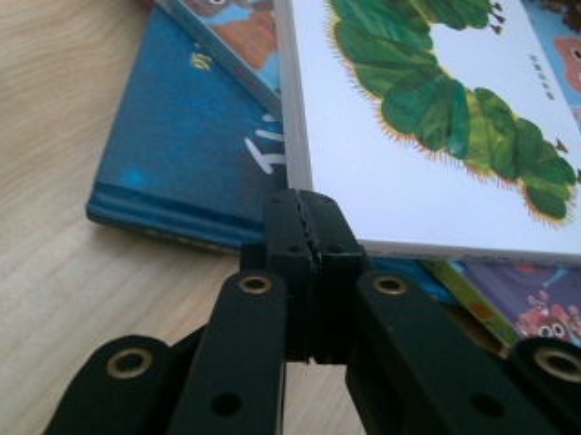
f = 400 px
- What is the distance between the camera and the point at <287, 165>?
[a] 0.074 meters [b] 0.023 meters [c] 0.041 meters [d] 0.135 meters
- d
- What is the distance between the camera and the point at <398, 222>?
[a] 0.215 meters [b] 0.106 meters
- b
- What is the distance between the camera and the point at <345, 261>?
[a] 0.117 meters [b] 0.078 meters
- b
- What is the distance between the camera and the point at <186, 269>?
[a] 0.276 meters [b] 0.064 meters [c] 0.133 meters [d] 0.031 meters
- c
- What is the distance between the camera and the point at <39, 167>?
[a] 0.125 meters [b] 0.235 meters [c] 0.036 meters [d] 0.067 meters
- a
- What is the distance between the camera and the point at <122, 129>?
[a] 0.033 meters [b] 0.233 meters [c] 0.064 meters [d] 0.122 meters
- d
